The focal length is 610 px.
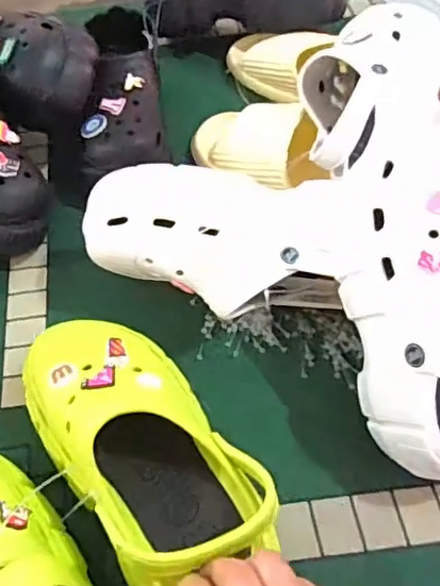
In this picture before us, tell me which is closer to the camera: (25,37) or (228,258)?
(228,258)

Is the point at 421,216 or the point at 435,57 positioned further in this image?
the point at 435,57

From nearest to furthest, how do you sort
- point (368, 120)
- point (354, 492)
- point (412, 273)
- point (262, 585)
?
point (262, 585), point (412, 273), point (354, 492), point (368, 120)

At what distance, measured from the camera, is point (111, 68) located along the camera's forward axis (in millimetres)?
629

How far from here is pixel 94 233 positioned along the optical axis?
50.8cm

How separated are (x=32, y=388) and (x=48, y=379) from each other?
0.119ft

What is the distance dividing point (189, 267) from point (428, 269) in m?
0.181

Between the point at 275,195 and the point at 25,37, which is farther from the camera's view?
the point at 25,37

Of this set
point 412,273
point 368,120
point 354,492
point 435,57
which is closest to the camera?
point 412,273

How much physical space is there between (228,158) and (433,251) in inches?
11.35

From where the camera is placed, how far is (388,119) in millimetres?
521

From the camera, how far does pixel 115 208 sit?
0.499 metres

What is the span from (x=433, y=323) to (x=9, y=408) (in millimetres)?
353

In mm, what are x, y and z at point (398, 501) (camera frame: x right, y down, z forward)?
(131, 155, 470)

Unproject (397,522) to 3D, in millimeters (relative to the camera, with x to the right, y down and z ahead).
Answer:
(128, 167, 461)

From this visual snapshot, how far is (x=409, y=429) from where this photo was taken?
1.400ft

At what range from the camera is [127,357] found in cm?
44.7

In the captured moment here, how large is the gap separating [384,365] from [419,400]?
3.5 centimetres

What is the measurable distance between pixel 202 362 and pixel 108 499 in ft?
0.594

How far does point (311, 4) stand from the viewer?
73.9 centimetres

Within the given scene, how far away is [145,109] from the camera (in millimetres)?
622

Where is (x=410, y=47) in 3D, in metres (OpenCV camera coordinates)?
(0.173, -0.227, 0.575)

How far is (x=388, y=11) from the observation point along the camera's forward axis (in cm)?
61.2
